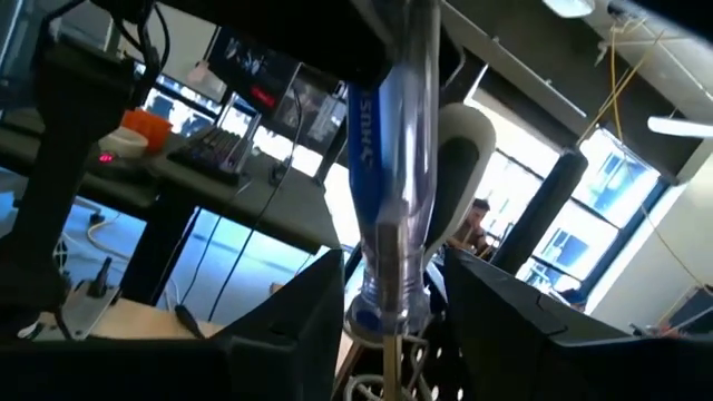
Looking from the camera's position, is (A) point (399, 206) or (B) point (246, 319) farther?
(A) point (399, 206)

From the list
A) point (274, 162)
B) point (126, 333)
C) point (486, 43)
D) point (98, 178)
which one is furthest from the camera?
point (486, 43)

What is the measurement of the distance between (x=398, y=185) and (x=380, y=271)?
2.5cm

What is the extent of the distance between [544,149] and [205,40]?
336.0 cm

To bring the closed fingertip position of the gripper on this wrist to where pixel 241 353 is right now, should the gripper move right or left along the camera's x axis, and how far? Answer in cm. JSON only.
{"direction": "left", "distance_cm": 2.3}

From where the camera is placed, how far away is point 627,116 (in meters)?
3.95

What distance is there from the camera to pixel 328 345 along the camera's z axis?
81 mm

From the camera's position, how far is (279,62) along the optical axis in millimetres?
829

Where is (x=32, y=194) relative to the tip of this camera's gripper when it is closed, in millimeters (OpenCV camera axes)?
(-354, -26, 262)

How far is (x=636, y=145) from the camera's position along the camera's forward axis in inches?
161.25

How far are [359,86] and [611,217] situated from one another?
5.30 metres

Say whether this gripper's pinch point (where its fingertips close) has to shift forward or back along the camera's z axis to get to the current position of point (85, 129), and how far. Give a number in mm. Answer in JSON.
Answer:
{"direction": "forward", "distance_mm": 255}

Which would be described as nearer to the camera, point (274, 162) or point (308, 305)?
point (308, 305)

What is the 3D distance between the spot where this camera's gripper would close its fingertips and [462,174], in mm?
36

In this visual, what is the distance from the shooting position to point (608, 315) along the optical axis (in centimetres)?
436.9

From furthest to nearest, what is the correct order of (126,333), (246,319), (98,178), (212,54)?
(212,54) > (98,178) > (126,333) > (246,319)

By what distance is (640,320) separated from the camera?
437.7 cm

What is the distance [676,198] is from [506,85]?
2659 millimetres

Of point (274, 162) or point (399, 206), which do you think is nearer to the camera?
point (399, 206)

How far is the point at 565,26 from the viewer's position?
11.369 feet

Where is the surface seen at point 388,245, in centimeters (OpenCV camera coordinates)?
(0.7, 1.2, 9.4)

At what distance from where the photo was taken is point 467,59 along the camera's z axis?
11.189ft

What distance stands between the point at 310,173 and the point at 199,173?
0.59 meters

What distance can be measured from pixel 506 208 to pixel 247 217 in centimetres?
357.2

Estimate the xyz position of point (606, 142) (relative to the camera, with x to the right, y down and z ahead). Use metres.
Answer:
(2.760, -0.672, 4.041)

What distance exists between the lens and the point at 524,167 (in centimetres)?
382.9

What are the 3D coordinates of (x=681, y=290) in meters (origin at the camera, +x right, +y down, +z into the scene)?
(3.835, 1.070, 4.296)
